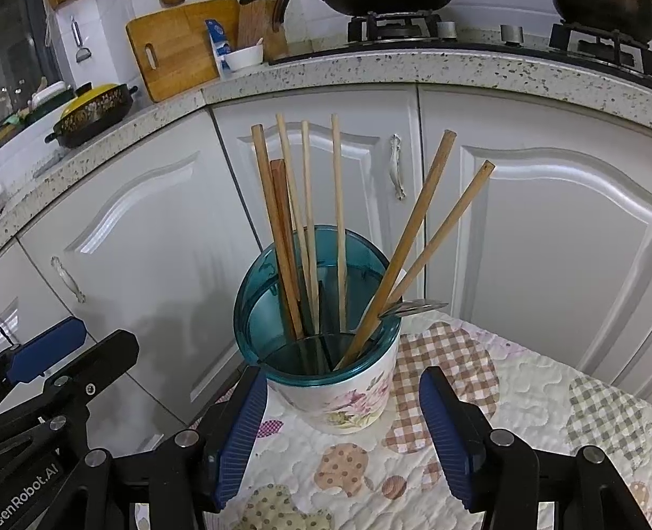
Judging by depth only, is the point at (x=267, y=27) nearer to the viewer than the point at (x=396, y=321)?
No
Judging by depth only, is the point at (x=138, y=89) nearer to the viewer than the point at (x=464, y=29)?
No
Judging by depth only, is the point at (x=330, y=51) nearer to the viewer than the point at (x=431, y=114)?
No
